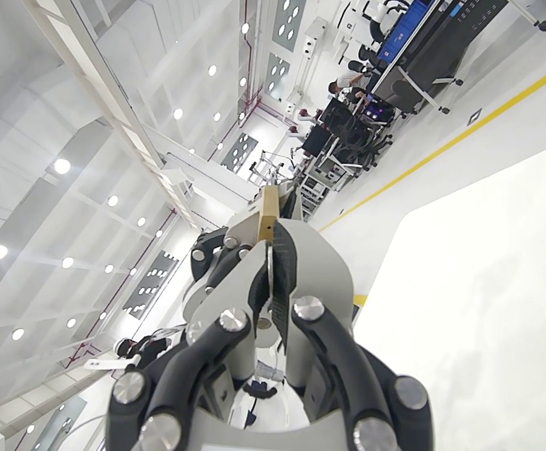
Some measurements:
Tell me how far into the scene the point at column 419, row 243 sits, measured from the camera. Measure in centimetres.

51.9 centimetres.

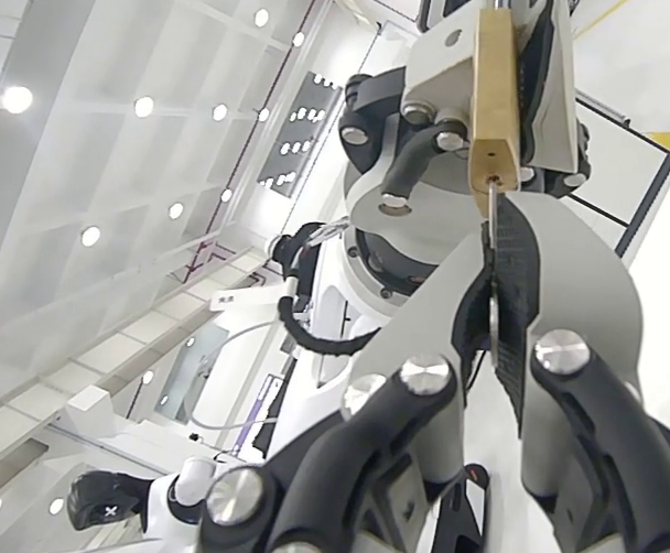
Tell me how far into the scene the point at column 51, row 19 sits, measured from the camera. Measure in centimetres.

379.1 centimetres.

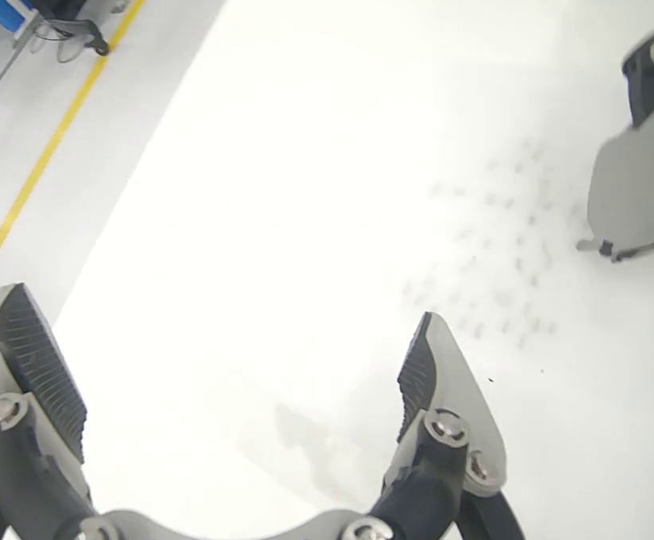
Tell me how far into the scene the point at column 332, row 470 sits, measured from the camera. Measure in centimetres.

24.9 centimetres.

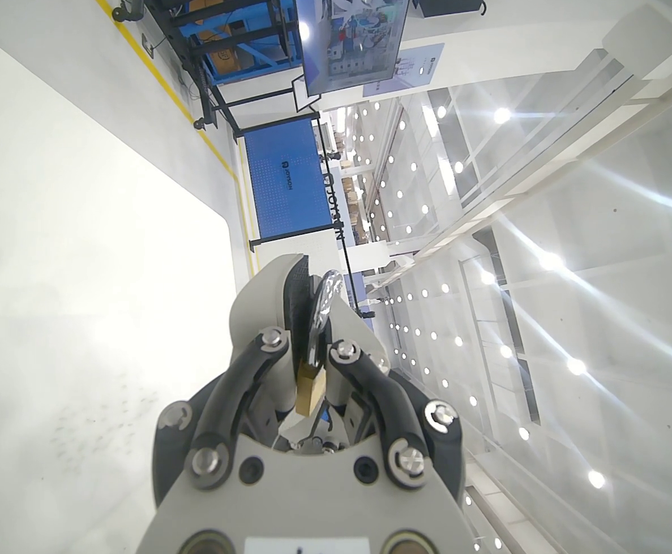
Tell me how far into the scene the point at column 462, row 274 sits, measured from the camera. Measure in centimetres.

768.4 centimetres.

